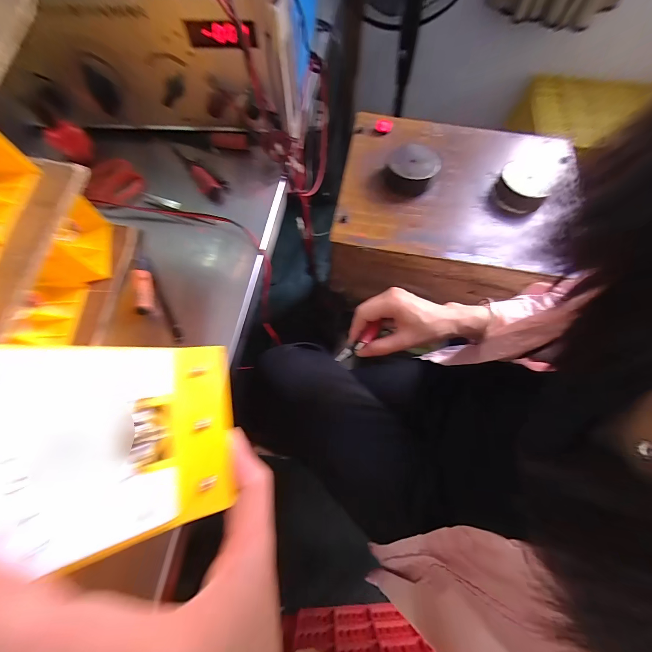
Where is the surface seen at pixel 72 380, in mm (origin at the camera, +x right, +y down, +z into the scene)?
(-101, 22, 117)

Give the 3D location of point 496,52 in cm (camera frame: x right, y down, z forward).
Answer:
(56.7, -90.9, 97.5)

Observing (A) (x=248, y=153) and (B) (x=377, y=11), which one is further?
(B) (x=377, y=11)

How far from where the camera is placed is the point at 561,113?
40.79 inches

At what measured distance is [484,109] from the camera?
1.123 meters

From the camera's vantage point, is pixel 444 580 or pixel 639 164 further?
pixel 639 164

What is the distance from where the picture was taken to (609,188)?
1.032m

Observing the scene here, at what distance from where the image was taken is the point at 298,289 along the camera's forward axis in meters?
1.142

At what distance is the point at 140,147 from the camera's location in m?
0.440

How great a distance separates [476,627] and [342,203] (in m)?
0.544

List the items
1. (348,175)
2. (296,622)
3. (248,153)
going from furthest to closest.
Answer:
(296,622), (348,175), (248,153)

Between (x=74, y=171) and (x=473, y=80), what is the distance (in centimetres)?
129.3

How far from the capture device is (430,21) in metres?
0.841

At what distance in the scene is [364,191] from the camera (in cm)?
54.9

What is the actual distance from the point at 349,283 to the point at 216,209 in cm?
29.6

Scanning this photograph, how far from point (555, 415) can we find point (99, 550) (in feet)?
1.538

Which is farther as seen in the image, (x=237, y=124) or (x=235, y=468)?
(x=237, y=124)

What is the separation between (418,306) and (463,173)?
1.303 ft

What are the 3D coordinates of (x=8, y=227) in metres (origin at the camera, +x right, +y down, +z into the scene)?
(-0.273, -0.084, 0.252)

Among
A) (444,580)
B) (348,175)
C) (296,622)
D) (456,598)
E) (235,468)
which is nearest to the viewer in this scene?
(235,468)

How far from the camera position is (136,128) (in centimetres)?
43.6

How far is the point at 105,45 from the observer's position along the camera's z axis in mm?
345

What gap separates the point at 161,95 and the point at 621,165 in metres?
1.421
